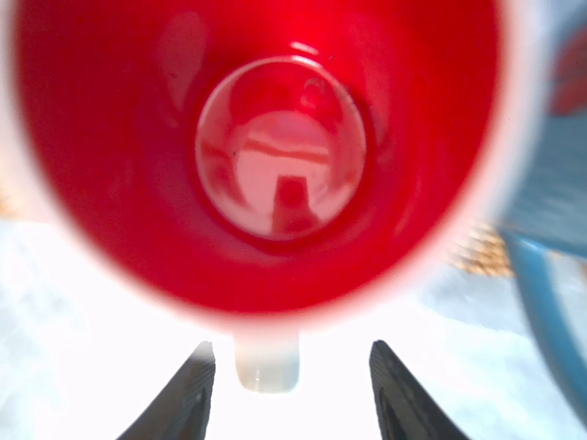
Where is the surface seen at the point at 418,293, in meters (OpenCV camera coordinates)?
(0.065, 0.036, 0.128)

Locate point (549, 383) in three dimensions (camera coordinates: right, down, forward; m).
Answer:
(0.136, 0.081, 0.131)

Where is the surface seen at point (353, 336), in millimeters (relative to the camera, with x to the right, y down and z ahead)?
(32, 57, 130)

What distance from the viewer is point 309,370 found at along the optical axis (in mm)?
131

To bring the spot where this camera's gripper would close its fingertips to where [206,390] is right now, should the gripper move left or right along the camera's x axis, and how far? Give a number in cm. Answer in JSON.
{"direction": "left", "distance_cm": 3.0}

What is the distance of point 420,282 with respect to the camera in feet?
0.420

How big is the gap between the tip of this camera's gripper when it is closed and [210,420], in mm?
76

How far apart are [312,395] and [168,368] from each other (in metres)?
0.076

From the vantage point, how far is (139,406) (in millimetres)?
132

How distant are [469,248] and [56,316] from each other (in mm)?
213

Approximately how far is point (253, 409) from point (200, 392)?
0.219 feet

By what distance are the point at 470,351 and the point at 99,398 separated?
196 millimetres

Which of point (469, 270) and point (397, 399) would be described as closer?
point (397, 399)

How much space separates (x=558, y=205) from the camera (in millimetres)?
60

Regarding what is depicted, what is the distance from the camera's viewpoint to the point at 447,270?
12.8 centimetres

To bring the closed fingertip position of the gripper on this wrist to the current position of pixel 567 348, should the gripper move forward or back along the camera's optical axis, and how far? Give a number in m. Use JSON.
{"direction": "back", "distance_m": 0.019}

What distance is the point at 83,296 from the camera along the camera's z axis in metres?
0.129

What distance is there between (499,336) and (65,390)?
0.748 feet

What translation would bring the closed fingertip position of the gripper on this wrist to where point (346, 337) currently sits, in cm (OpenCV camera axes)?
(2.8, 0.9, 3.4)

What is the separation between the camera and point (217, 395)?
5.20 inches

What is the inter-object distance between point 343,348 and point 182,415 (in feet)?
0.278

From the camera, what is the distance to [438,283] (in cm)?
12.8

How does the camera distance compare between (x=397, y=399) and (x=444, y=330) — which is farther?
(x=444, y=330)

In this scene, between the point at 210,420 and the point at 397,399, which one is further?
the point at 210,420

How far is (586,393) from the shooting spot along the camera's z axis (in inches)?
2.71
